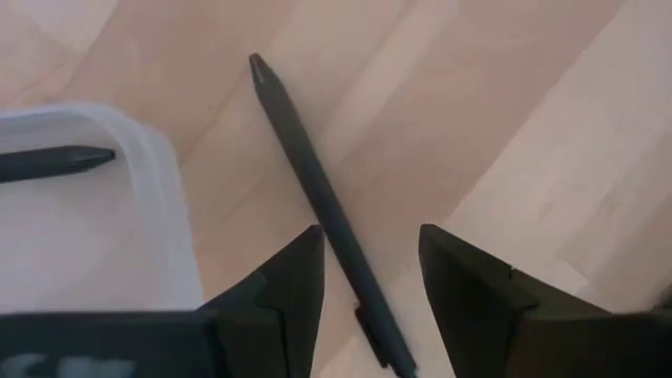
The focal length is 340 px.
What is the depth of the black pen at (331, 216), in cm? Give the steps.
Actual size ≈ 1.0 cm
Edge pixels: (319, 223), (343, 211)
Apparent size = sqrt((343 - 319)^2 + (223 - 211)^2) = 27 px
Distance from the camera = focal length * actual size / apparent size = 340 * 1.0 / 27 = 12.6 cm
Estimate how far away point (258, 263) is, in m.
0.128
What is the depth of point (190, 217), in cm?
12.2
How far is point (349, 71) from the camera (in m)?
0.121
